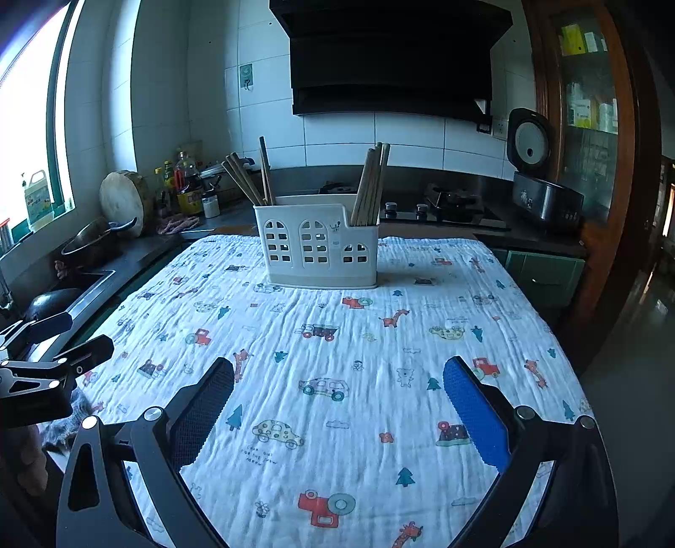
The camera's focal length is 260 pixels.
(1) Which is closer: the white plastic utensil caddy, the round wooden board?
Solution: Out of the white plastic utensil caddy and the round wooden board, closest to the camera is the white plastic utensil caddy.
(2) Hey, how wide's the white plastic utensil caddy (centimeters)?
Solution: Edge to edge, the white plastic utensil caddy spans 19 centimeters.
